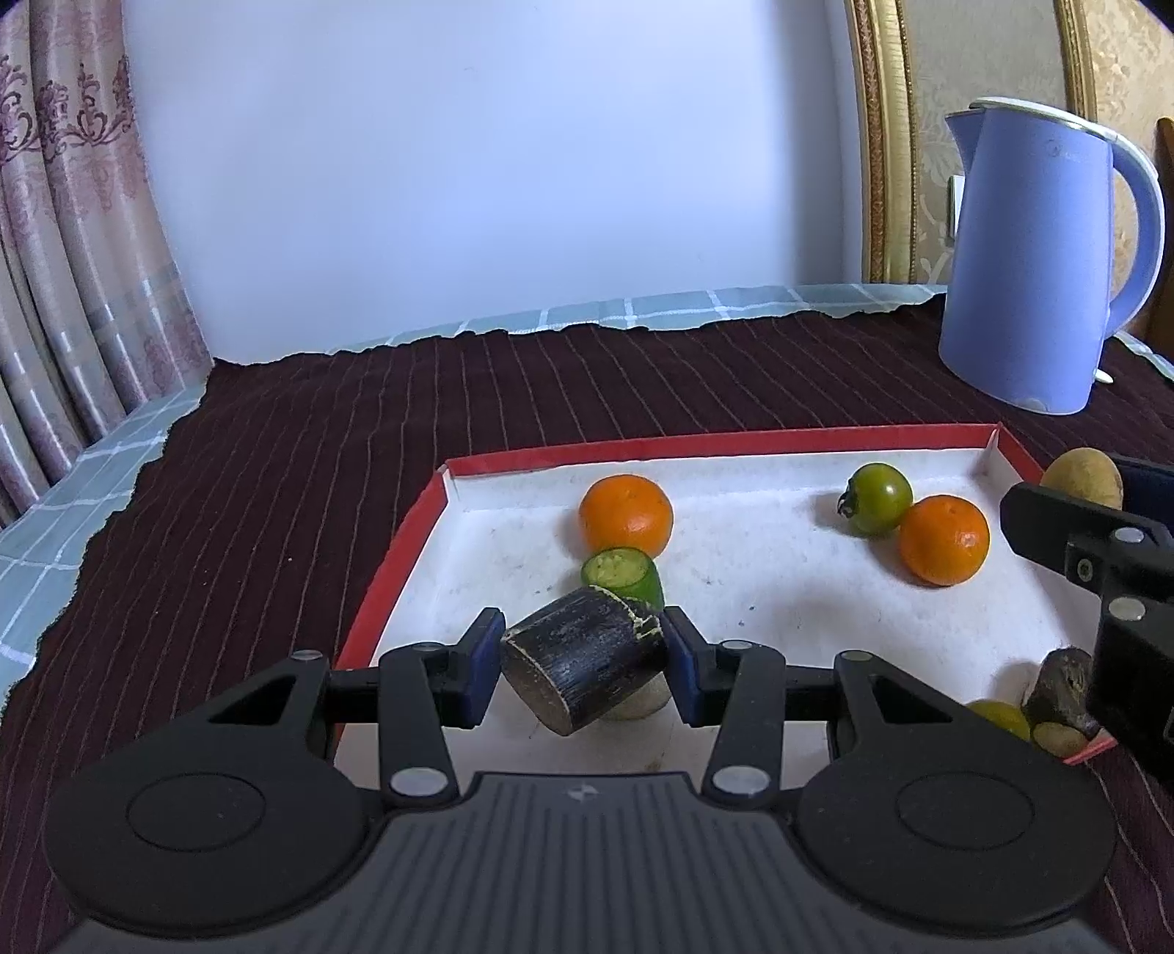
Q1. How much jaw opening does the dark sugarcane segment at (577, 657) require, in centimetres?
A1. 4.2 centimetres

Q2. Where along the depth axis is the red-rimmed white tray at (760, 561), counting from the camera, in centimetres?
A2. 24.4 centimetres

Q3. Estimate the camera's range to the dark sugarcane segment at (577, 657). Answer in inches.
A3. 5.0 inches

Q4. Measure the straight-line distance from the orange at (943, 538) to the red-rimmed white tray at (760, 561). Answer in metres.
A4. 0.086 metres

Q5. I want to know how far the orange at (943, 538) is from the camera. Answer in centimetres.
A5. 19.8 centimetres

